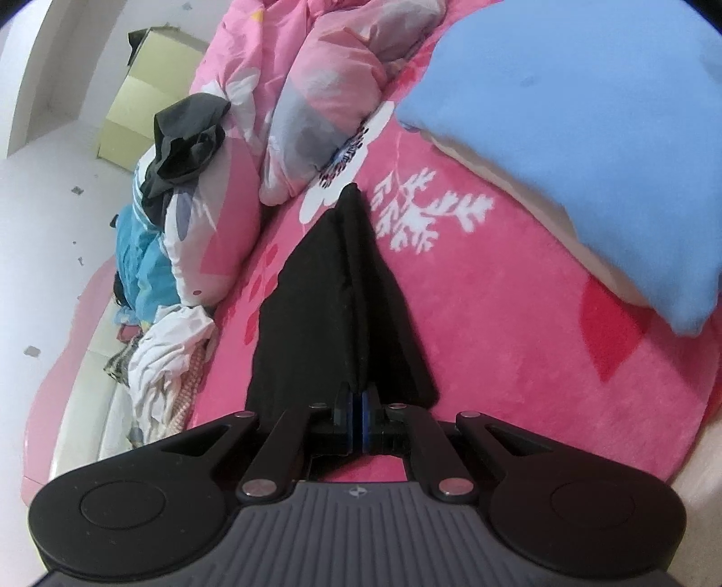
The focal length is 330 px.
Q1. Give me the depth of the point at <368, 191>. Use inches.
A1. 14

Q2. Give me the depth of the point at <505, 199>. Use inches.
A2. 7

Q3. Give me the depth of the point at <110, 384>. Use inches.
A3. 42

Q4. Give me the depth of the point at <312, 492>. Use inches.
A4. 2

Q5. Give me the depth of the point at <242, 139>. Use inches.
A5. 21

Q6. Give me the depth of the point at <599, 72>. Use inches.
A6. 3

